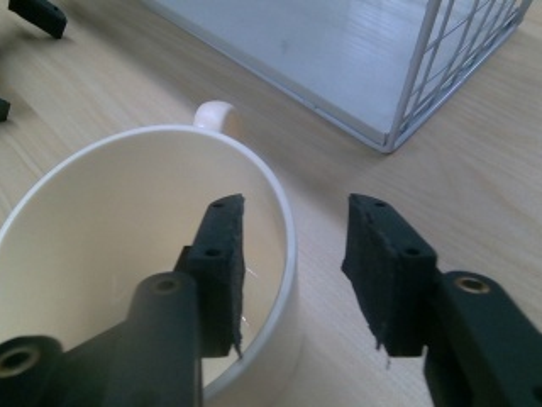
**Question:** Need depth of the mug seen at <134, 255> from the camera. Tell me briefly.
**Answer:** 0.150 m, roughly.

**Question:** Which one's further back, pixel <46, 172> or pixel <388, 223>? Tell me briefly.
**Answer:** Pixel <46, 172> sits farther back.

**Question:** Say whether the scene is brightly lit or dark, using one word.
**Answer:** Bright

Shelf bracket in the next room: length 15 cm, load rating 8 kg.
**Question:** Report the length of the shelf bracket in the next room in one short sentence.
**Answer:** The shelf bracket is 15 cm long.

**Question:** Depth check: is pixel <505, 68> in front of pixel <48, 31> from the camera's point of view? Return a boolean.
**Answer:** true

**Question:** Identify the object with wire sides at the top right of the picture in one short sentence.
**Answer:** It is a grey wire-sided tray or basket.

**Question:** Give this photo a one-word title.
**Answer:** Gripper

